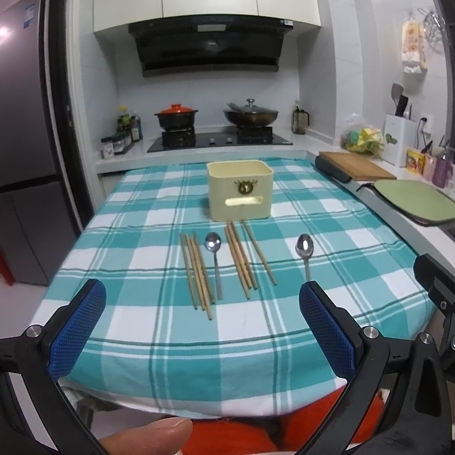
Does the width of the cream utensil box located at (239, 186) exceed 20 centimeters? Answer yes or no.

No.

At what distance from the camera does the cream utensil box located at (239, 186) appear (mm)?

541 millimeters.

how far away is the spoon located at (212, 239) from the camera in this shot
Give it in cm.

49.7 centimeters.

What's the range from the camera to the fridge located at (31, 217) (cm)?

107.3 centimeters.

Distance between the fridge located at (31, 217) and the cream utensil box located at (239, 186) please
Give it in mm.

1197 millimeters.

